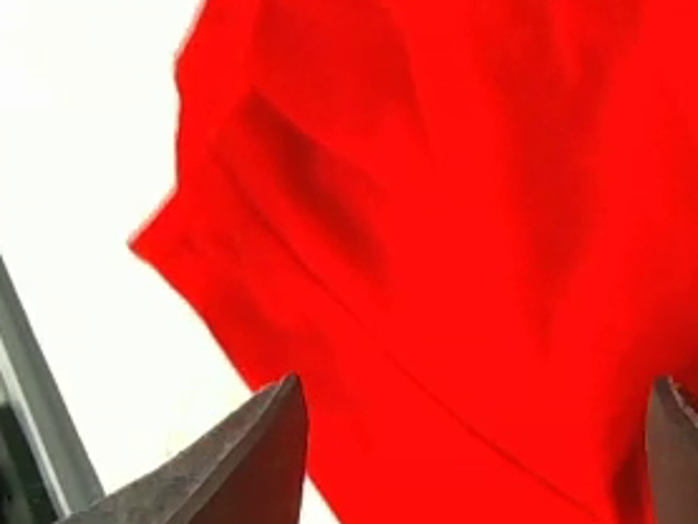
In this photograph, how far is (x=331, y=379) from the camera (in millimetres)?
282

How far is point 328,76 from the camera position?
0.253 meters

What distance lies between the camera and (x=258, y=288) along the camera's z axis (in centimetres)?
30.6

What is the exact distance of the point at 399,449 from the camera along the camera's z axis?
25.7cm

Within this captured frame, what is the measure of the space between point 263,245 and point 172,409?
0.105 meters

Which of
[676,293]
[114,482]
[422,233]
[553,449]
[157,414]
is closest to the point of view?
[676,293]

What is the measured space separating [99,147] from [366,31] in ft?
0.689

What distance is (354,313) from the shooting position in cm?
27.0

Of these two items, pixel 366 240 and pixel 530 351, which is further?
pixel 366 240

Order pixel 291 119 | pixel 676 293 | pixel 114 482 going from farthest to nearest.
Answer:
pixel 114 482
pixel 291 119
pixel 676 293

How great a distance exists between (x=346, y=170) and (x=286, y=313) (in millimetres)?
53

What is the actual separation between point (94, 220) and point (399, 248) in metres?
0.210

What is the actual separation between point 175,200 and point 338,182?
7.4 centimetres

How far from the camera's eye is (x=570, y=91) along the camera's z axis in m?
0.192

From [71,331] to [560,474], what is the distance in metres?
0.288

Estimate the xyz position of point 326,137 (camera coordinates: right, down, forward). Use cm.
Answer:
(-0.5, -3.3, 26.7)

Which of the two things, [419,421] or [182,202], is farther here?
[182,202]

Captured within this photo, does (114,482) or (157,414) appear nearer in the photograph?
(157,414)

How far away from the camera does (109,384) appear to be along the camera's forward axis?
418mm

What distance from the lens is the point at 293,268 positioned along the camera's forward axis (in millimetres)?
288

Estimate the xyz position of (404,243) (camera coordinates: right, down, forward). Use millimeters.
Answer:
(15, -5, 253)

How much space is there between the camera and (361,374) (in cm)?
27.0

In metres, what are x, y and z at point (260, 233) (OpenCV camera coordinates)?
(-0.025, -0.008, 0.295)
